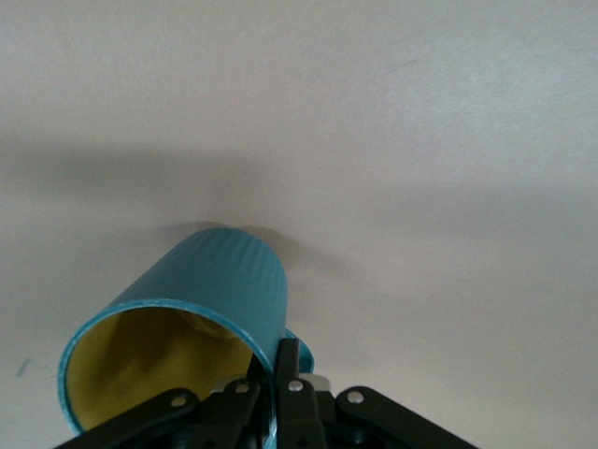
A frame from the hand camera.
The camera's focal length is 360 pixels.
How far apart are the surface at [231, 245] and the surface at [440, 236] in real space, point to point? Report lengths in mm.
About 135 millimetres.

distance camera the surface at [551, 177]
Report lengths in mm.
225 millimetres, roughly.

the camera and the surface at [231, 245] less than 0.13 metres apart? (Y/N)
N

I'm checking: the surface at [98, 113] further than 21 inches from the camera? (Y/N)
N

